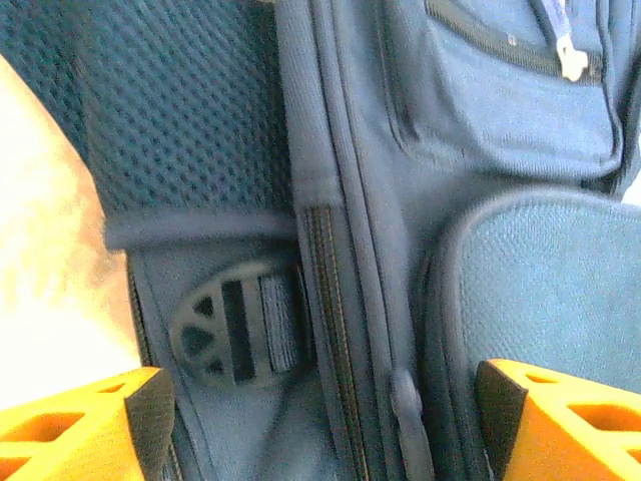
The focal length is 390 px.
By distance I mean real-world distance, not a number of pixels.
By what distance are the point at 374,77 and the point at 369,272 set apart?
48mm

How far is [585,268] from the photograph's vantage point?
4.82 inches

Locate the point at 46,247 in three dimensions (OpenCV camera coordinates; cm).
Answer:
(-8.0, 0.2, 11.6)

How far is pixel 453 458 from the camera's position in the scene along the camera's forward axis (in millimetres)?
92

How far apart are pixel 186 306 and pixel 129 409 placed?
1.09 inches

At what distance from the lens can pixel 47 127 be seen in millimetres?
116

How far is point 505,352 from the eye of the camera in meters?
0.10

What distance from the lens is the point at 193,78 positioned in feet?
0.33

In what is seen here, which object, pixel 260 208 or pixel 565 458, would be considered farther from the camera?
pixel 260 208

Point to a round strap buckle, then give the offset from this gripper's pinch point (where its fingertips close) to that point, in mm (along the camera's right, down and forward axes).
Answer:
(225, 331), offset (-25, -12, 5)

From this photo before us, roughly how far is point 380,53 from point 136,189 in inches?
2.74

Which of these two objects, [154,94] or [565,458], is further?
[154,94]

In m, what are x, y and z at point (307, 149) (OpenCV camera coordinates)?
(-0.002, -0.021, 0.092)

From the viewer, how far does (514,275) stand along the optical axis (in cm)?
10.6

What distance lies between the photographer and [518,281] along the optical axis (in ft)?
0.35

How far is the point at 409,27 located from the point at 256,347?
0.09 m

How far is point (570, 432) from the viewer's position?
0.197 feet

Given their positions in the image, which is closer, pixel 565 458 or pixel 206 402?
pixel 565 458
